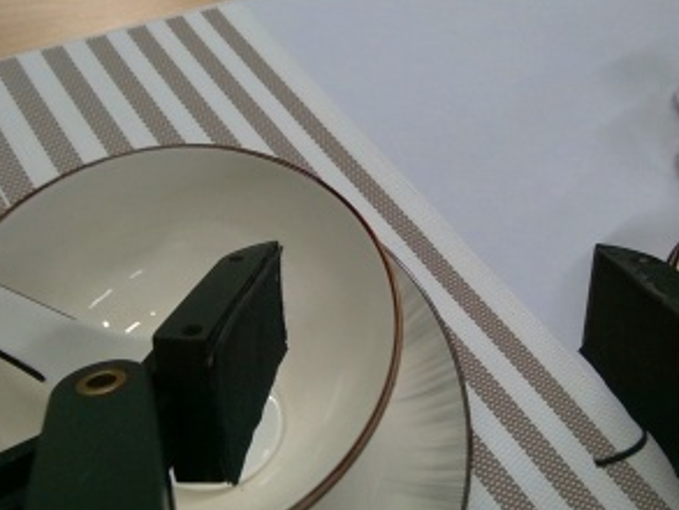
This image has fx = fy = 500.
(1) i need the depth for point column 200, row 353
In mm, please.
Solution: 70 millimetres
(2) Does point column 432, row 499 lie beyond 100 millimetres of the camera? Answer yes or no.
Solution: Yes
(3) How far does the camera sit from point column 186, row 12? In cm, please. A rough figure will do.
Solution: 31 centimetres
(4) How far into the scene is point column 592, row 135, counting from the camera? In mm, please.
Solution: 297 millimetres
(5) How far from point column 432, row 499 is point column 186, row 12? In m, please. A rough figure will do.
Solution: 0.30 metres
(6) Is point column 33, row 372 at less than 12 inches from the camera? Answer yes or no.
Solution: Yes
